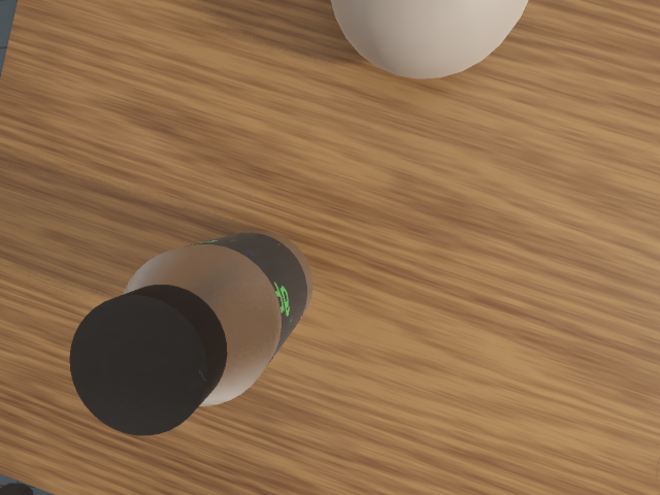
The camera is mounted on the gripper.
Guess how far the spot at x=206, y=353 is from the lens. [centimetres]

10.6

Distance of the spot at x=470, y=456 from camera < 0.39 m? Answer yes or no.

Yes.

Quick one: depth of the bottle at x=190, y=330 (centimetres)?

10.5

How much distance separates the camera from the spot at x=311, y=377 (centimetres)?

21.0

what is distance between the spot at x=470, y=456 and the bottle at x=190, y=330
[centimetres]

14.7

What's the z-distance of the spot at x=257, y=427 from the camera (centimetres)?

21.5

